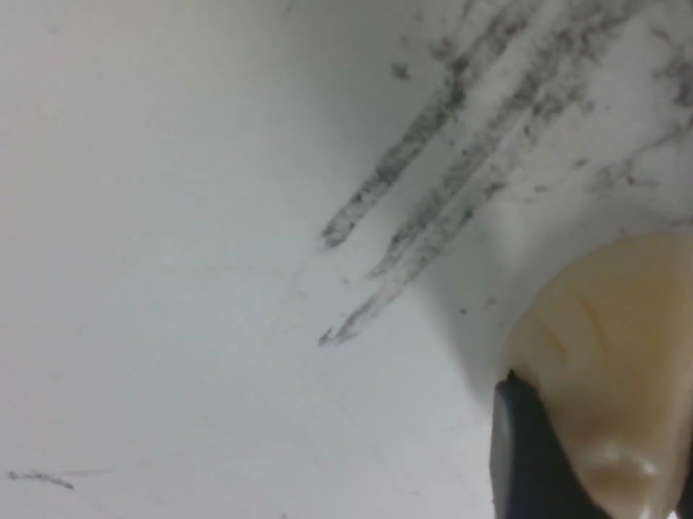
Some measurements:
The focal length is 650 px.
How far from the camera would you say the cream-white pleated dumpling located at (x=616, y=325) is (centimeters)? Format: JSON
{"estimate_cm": 9.1}

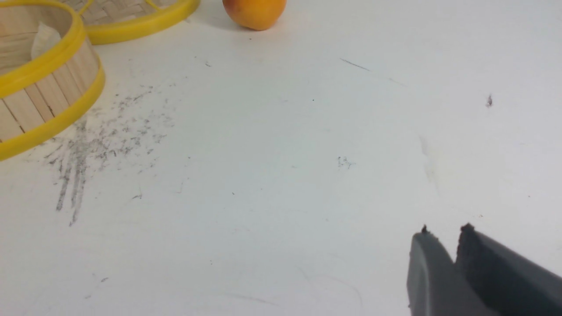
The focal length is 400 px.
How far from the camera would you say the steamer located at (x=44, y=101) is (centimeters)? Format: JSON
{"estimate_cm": 34.9}

